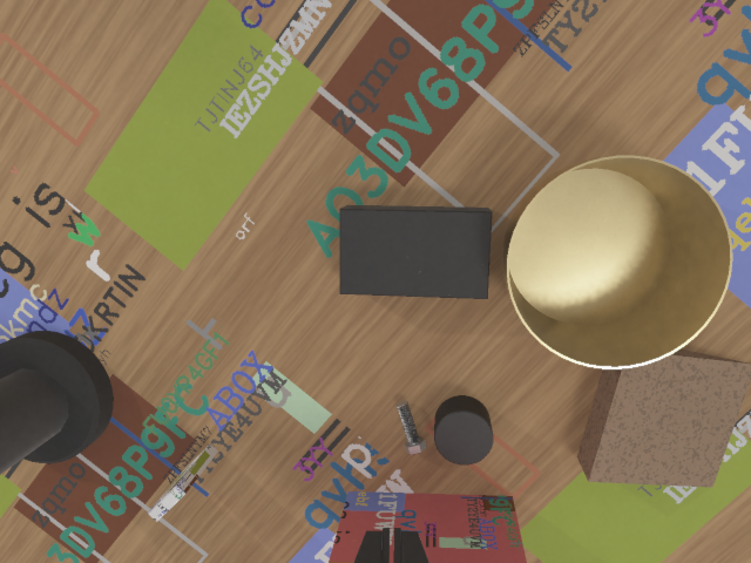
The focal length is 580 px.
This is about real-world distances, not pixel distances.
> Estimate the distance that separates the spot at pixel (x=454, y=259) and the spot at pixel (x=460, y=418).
~10 cm
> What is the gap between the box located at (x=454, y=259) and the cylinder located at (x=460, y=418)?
~7 cm
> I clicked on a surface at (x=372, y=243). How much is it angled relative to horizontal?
~0 degrees
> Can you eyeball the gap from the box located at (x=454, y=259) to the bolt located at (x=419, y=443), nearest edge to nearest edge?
~7 cm
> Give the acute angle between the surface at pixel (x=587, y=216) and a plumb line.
~90 degrees
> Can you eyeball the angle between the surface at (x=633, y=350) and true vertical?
~2 degrees
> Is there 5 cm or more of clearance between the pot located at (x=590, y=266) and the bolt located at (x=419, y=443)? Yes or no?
Yes
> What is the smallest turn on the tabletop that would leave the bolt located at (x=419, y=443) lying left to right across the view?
~73 degrees
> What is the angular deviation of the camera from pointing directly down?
~13 degrees
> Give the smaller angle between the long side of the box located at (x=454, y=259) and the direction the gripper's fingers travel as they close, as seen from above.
~1 degree
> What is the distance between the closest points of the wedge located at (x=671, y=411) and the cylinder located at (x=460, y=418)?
~6 cm
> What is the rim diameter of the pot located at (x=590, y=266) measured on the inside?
~10 cm
